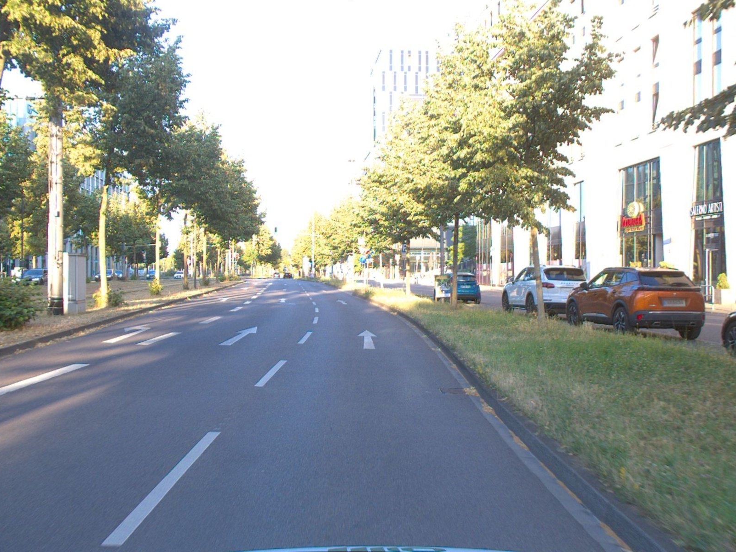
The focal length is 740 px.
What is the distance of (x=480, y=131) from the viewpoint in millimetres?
14807

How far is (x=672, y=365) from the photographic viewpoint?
10.7 meters

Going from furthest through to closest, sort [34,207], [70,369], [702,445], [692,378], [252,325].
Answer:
[34,207]
[252,325]
[70,369]
[692,378]
[702,445]

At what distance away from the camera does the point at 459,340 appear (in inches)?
580

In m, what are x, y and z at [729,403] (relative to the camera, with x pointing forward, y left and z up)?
(8.12, -3.89, -1.31)

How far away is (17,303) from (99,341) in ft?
5.82

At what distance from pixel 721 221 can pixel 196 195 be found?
23607 millimetres

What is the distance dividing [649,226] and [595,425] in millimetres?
35291

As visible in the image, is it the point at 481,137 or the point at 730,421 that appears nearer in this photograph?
the point at 730,421

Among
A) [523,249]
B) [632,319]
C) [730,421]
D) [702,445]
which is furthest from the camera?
[523,249]

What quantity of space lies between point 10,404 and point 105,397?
1.07 meters

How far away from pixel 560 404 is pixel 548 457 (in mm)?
1547

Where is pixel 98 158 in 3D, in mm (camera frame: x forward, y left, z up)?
(23313, 8541, 3555)

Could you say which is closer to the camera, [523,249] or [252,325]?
[252,325]

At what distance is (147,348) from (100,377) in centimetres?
383

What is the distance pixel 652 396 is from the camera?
847 cm

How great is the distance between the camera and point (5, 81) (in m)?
15.3

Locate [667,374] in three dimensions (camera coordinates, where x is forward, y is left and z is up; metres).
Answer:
(9.79, -3.90, -1.22)

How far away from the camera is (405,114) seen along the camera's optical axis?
116 feet

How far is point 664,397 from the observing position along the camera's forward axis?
27.7 feet

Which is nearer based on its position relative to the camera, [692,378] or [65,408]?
[65,408]

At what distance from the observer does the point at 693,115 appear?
764cm

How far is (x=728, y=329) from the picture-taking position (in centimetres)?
1289
